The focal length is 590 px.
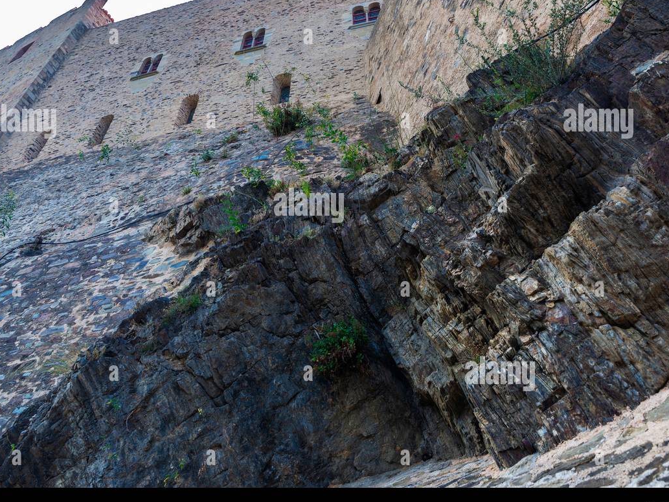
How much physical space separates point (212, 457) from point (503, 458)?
246 cm

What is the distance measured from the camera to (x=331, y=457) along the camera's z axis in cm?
508

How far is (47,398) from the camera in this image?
19.1 ft

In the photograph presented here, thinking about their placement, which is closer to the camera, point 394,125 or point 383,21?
point 394,125

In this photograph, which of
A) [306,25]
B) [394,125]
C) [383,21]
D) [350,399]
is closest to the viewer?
[350,399]

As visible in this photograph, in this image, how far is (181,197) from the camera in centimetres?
968

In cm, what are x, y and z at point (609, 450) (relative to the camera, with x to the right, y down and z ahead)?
(132, 96, 295)

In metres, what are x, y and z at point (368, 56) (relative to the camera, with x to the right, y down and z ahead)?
(0.71, -4.15, 12.55)

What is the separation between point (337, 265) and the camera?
6.18 metres

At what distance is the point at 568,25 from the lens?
5751mm

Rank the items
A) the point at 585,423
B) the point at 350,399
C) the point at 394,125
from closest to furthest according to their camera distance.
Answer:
the point at 585,423 → the point at 350,399 → the point at 394,125

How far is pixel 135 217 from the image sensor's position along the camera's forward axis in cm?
953

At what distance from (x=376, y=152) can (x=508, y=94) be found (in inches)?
122

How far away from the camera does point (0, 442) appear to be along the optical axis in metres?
5.50

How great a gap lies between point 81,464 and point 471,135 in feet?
15.5

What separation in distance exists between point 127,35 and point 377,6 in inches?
302

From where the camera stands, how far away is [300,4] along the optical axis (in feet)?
51.1

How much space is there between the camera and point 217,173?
10.1m

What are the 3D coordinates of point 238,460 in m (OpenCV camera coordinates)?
(-0.81, 1.77, 5.03)

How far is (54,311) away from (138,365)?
2.76 m

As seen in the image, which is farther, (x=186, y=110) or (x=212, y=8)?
(x=212, y=8)

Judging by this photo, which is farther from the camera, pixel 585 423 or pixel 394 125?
pixel 394 125
